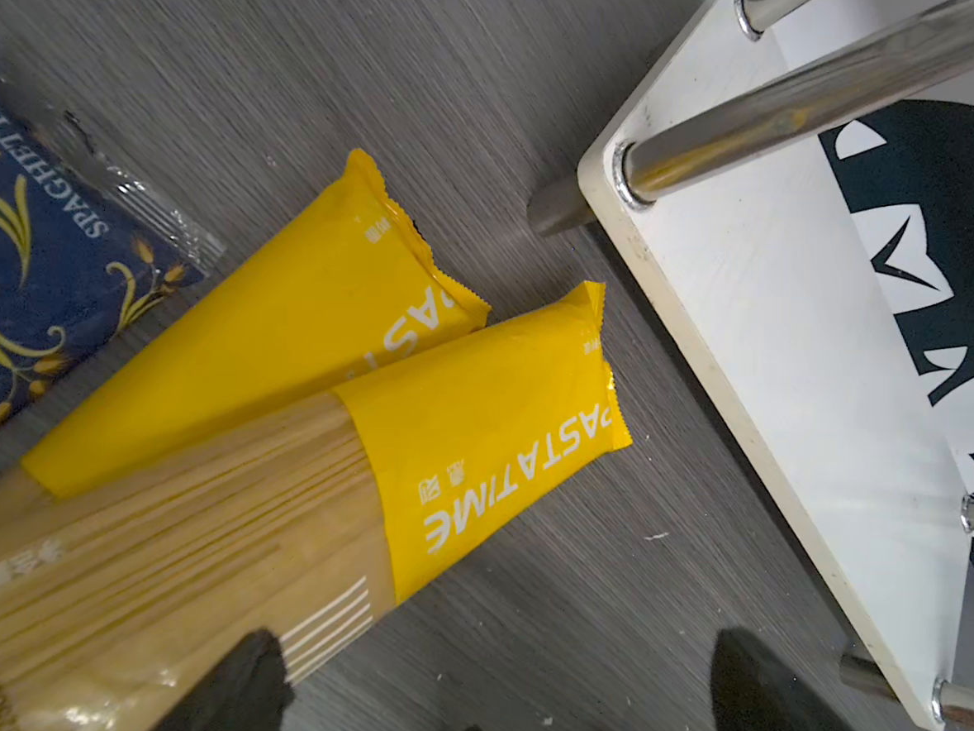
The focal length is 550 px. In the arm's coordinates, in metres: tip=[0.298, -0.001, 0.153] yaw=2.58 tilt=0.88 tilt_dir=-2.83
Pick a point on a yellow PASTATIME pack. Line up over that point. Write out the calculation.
Yellow PASTATIME pack: at (482, 422)
Where the gripper would land: (297, 569)
Error right in the picture ≈ 0.073 m
Error up in the picture ≈ 0.044 m
Picture right, in the arm's axes = (cos(yaw), sin(yaw)) = (cos(2.58), sin(2.58)) = (-0.846, 0.533)
Picture up, in the arm's axes = (-sin(yaw), cos(yaw)) = (-0.533, -0.846)
Move = error right * picture right + error up * picture up = 0.073 * (-0.846, 0.533) + 0.044 * (-0.533, -0.846) = (-0.085, 0.002) m
Target = tip + move = (0.298, -0.001) + (-0.085, 0.002) = (0.213, 0.001) m
Length of the move = sqrt((-0.085)^2 + 0.002^2) = 0.085 m
Lined up before moving (within 0.02 m)? 0.085 >= 0.02, so no
